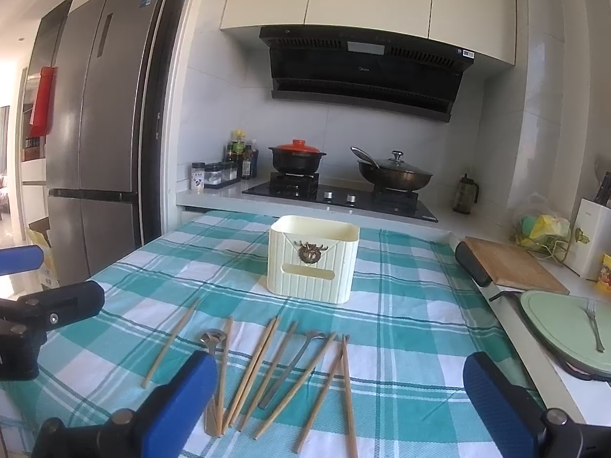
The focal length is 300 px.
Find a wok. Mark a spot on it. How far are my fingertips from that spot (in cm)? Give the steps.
Where the fingertips would meet: at (341, 346), depth: about 12.9 cm
Wok: at (393, 173), depth: about 110.2 cm
Forward = object depth - fingertip depth = 110.2 - 12.9 = 97.3 cm
Right of the fingertips: about 20.8 cm
Down from the fingertips: about -38.2 cm
Straight-line distance = sqrt(forward^2 + right^2 + down^2) = sqrt(97.3^2 + 20.8^2 + (-38.2)^2) = 106.6 cm
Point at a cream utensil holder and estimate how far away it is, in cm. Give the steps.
Pixel: (312, 255)
Edge pixels: (268, 252), (353, 265)
Size in pixels = sqrt((353 - 268)^2 + (265 - 252)^2) = 86 px
Real size: about 15.7 cm
Depth = focal length * real size / size in pixels = 300 * 15.7 / 86 = 54.8 cm
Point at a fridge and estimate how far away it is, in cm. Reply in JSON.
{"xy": [94, 151], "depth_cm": 93.1}
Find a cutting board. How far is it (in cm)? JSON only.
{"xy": [510, 266], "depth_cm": 66.1}
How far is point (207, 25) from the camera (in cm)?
84.2
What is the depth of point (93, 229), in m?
1.071
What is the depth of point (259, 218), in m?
0.999
